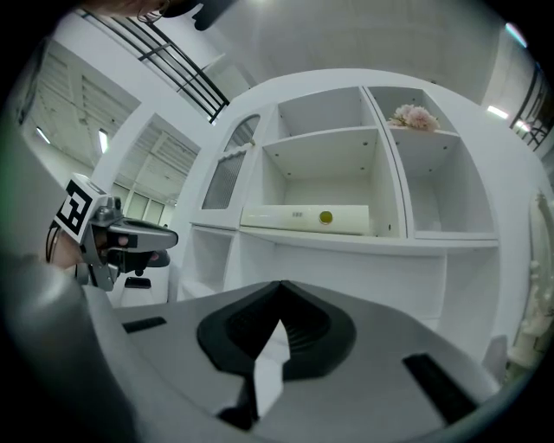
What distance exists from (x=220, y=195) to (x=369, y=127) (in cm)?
52.8

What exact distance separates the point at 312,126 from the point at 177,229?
4.582 ft

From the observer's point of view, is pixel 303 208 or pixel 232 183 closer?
pixel 303 208

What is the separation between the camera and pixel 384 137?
25.3 cm

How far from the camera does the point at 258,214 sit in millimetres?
339

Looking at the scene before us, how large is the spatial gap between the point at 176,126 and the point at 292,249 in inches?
74.80

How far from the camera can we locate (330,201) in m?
0.52

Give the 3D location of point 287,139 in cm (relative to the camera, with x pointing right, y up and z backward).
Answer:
(2.9, 26.3, -39.4)

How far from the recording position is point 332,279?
16.76 inches

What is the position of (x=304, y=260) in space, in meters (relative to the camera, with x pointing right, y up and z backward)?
(0.098, -0.165, -0.493)

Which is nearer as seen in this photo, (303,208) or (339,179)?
(303,208)

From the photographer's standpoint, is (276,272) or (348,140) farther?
(276,272)

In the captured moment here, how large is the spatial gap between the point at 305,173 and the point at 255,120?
0.35m

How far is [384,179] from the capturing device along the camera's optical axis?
281 millimetres

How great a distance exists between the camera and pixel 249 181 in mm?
395

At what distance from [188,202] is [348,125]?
1.42 metres

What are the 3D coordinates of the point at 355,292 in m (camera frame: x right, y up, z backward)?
(0.262, -0.255, -0.377)

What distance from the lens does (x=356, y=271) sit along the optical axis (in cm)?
39.9

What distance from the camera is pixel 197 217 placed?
1.528ft

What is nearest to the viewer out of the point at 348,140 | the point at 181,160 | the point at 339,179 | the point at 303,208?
the point at 303,208

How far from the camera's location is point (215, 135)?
143.2 cm

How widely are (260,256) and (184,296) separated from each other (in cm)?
36.7

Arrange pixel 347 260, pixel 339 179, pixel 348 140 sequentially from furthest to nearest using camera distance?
1. pixel 339 179
2. pixel 347 260
3. pixel 348 140
